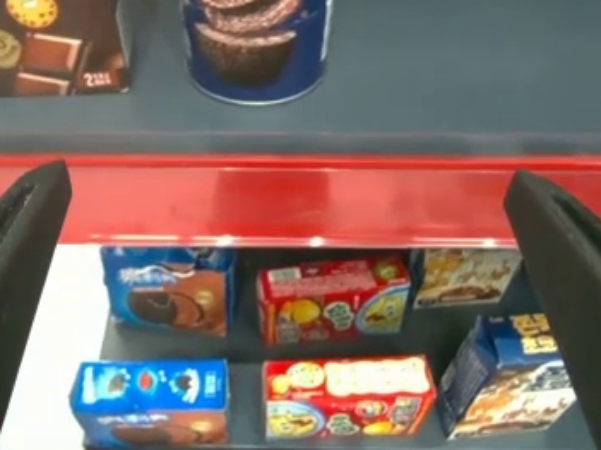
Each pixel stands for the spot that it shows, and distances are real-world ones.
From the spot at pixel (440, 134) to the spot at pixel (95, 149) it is 125 millimetres.
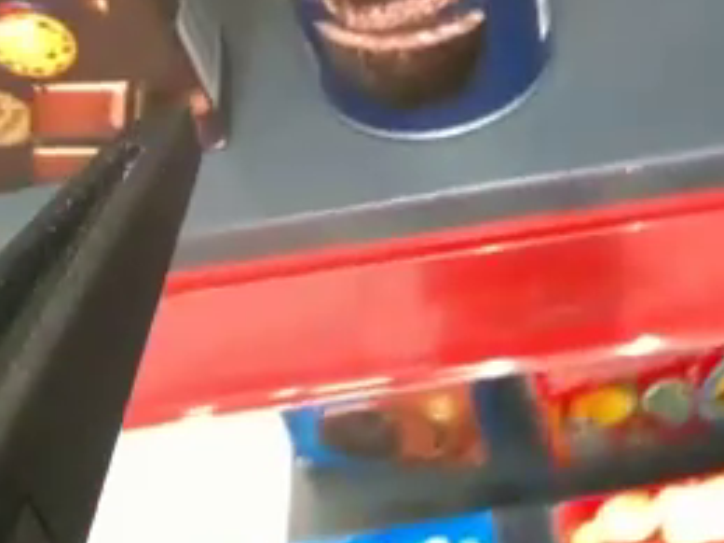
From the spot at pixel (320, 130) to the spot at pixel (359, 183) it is 21 millimetres.
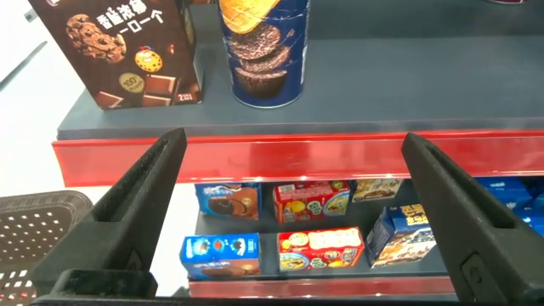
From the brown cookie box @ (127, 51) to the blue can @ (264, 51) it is 84 millimetres.
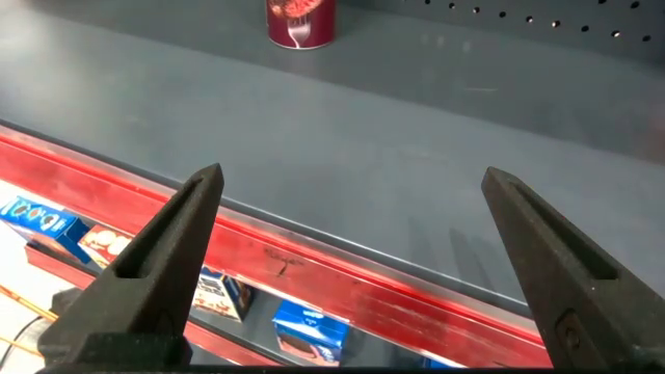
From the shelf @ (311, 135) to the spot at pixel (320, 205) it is 60 millimetres.
